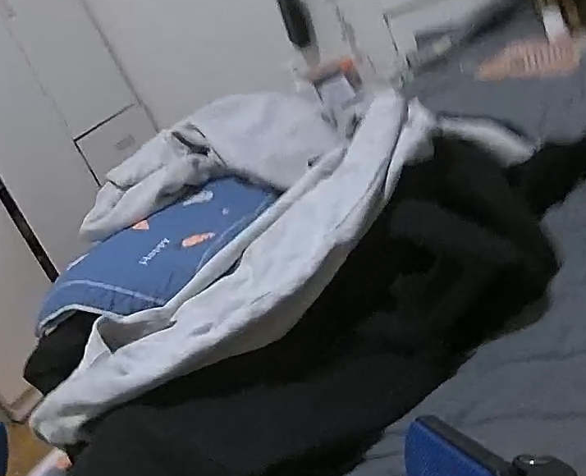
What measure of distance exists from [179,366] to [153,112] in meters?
2.11

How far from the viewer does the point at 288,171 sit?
3.391 feet

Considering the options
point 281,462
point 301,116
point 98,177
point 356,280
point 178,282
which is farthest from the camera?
point 98,177

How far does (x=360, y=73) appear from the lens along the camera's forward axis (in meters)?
1.93

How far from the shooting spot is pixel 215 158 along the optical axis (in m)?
1.08

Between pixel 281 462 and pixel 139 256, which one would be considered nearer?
pixel 281 462

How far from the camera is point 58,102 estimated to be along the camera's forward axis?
2.08 m

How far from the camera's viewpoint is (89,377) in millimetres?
469

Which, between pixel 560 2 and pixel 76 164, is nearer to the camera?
pixel 560 2

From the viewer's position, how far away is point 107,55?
2299 millimetres

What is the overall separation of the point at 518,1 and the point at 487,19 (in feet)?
0.31

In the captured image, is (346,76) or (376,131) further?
(346,76)

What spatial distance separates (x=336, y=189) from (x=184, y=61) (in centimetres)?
186.8

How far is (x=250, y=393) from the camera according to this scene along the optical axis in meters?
0.45

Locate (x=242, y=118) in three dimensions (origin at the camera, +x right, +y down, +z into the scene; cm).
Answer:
(-9.2, -22.5, 113.7)

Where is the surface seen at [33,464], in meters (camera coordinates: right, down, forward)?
(-0.733, 0.648, 1.550)

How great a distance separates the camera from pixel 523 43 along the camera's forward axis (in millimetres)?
1276

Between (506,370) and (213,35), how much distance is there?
6.271ft

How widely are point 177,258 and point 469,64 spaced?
84.0 cm

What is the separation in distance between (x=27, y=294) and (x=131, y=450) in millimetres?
1653

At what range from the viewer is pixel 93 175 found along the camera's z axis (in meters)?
2.16

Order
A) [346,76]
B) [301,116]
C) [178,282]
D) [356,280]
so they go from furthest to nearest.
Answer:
[346,76] > [301,116] > [178,282] > [356,280]

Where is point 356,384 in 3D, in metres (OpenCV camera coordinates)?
(0.049, 0.109, 0.450)
